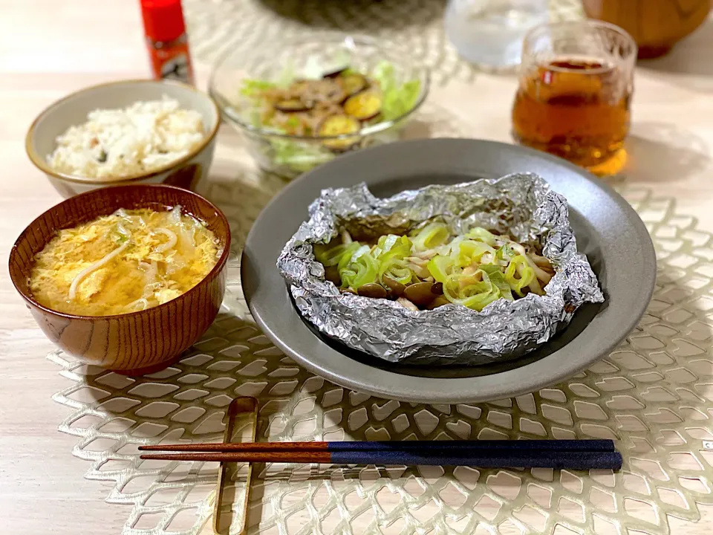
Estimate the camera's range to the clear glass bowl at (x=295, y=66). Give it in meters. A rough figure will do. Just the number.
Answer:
0.82
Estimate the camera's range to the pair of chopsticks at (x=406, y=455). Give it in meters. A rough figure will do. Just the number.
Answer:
0.53
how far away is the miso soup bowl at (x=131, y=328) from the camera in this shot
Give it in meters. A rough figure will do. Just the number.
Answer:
0.54
